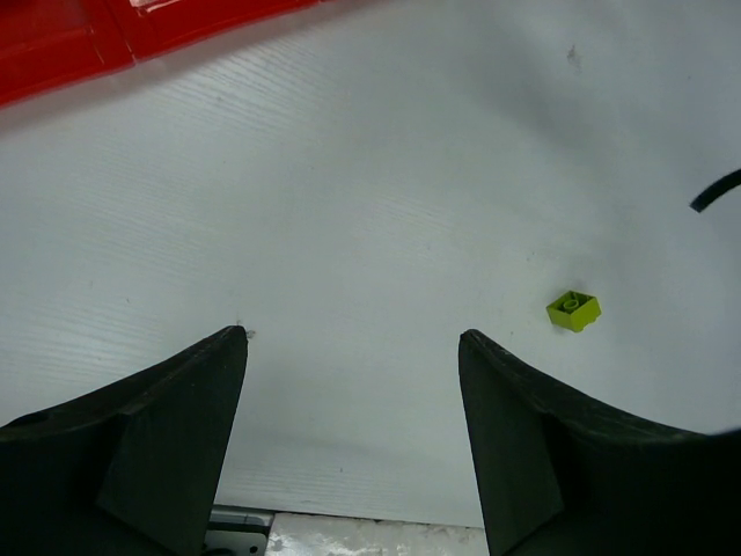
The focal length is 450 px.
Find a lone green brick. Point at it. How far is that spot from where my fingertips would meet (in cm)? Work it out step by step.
Where the fingertips would meet: at (349, 337), depth ≈ 14.9 cm
Lone green brick: at (574, 309), depth ≈ 40.3 cm
Ahead = object depth − fingertip depth = 40.3 − 14.9 = 25.4 cm
Right of the fingertips ≈ 19.2 cm
Down from the fingertips ≈ 0.5 cm
Distance = √(ahead² + right² + down²) = √(25.4² + 19.2² + 0.5²) = 31.8 cm
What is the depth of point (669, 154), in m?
0.439
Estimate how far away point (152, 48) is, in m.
0.259
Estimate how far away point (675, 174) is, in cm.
44.6
